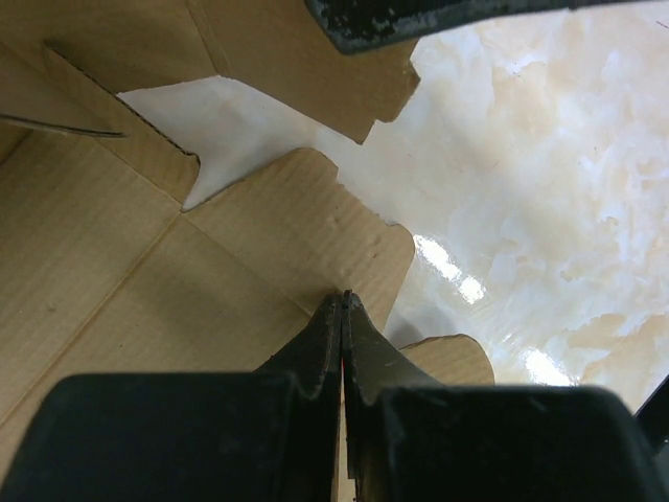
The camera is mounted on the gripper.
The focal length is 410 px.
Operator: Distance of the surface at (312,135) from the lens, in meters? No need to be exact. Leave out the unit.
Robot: 0.15
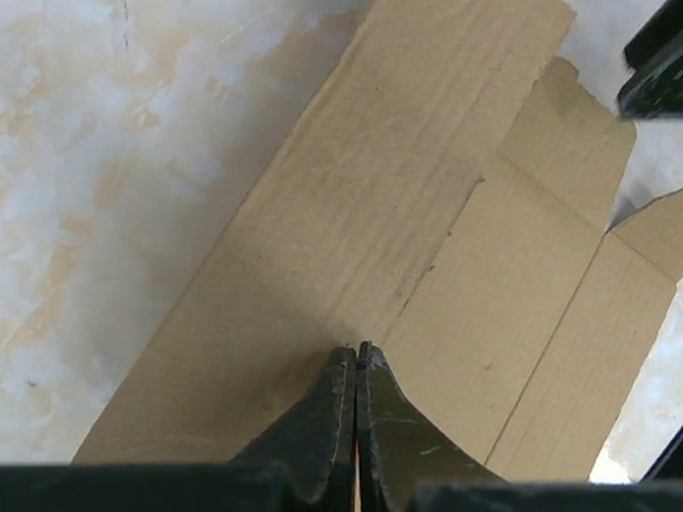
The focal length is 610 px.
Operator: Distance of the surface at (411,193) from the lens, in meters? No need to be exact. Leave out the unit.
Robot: 0.16
